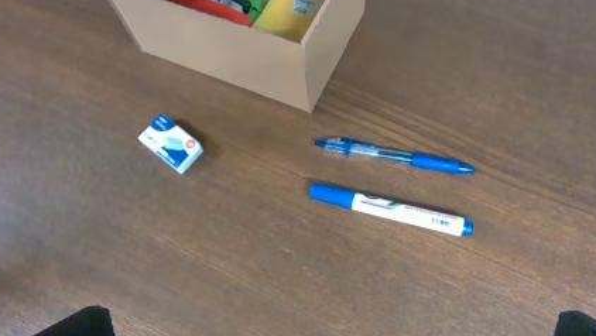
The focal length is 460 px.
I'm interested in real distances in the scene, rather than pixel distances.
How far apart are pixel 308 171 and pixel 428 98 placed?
13.7 cm

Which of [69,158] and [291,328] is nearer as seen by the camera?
[291,328]

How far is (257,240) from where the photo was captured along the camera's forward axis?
39.2 cm

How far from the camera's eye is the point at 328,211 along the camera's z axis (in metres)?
0.397

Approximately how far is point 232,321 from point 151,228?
0.108 metres

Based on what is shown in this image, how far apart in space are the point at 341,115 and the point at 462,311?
20.2cm

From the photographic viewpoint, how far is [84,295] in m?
0.388

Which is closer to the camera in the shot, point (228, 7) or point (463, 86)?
point (228, 7)

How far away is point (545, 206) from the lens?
0.380 metres

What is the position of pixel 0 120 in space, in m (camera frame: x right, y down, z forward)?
(-0.285, -0.046, 0.462)

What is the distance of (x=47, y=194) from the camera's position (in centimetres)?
42.7

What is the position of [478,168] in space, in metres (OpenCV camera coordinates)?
(0.162, 0.001, 0.400)

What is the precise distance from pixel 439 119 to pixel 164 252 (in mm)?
273

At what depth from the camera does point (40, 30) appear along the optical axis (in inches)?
19.87

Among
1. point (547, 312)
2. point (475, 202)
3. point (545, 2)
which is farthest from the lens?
point (545, 2)

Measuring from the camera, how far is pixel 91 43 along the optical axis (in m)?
0.492

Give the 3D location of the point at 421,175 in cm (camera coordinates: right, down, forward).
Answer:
(11.0, 0.7, 40.2)

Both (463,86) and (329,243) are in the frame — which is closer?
(329,243)

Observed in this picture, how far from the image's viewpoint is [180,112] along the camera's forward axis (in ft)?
1.474

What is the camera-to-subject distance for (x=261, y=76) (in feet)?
1.360

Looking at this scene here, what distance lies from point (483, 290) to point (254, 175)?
21.6 cm

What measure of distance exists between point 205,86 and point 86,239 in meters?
0.175

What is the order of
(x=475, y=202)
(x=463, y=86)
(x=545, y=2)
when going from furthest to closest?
1. (x=545, y=2)
2. (x=463, y=86)
3. (x=475, y=202)
